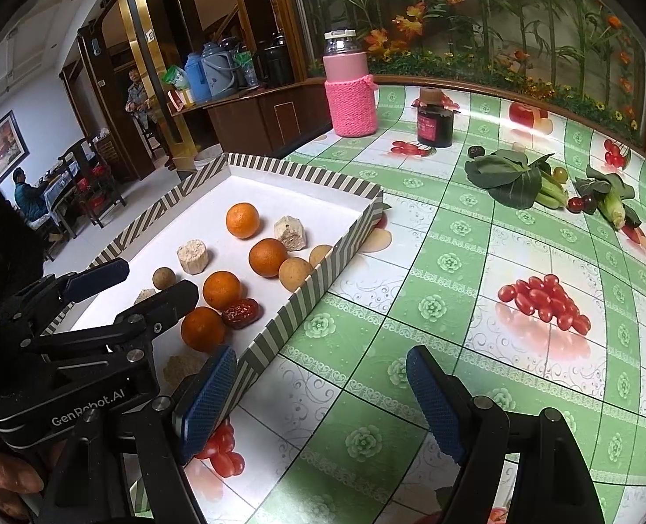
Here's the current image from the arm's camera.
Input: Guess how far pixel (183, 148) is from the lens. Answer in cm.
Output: The depth is 184.4 cm.
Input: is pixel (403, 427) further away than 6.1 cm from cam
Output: Yes
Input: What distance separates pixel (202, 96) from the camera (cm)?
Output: I'd estimate 131.5 cm.
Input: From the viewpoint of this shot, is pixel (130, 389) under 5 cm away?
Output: No
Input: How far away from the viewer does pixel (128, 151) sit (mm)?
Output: Roughly 2642 mm from the viewpoint.
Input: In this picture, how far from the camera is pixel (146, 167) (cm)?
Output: 298.5 cm.
